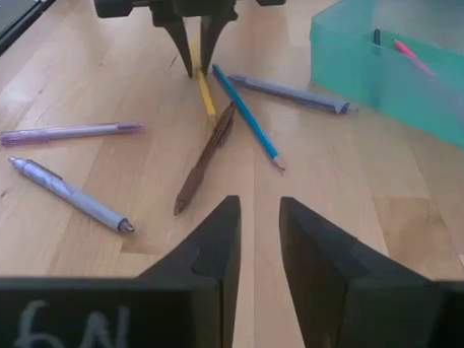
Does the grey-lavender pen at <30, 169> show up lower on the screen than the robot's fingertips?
No.
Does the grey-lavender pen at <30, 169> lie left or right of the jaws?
Left, judging by the image.
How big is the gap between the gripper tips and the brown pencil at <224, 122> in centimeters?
Approximately 22.1 centimeters.
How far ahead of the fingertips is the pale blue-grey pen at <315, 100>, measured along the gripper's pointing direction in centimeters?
Estimated 24.0 centimeters.
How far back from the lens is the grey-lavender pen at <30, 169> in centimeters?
Close to 27.6 centimeters.
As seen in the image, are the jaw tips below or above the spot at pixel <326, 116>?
In the image, the jaw tips are below the spot at pixel <326, 116>.
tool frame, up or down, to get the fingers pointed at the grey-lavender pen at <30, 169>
It's down in the gripper's frame.
